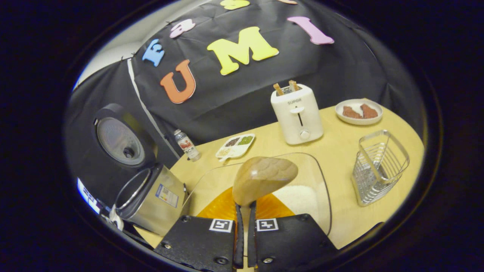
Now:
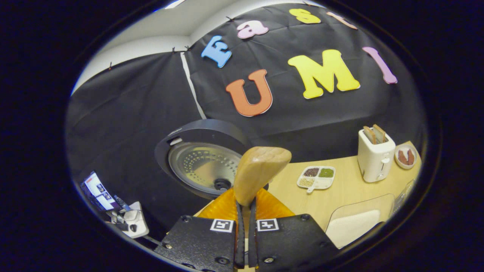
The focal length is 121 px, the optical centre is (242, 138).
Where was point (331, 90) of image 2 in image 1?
[246, 62]
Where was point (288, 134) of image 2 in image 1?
[213, 111]
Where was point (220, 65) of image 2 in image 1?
[156, 64]
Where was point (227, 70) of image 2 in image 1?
[160, 67]
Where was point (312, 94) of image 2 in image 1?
[228, 70]
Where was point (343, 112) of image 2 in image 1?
[263, 79]
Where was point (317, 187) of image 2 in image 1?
[231, 155]
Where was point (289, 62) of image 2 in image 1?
[208, 47]
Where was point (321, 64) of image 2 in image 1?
[237, 42]
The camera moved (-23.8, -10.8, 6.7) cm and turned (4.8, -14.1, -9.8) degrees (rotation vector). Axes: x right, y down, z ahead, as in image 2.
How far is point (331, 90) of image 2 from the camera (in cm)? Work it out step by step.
Match in image 1: (246, 62)
Lens distortion: too large to triangulate
Depth by eye ≈ 45.8 cm
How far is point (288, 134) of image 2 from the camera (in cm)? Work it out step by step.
Match in image 1: (213, 111)
Lens distortion: too large to triangulate
Depth by eye ≈ 66.7 cm
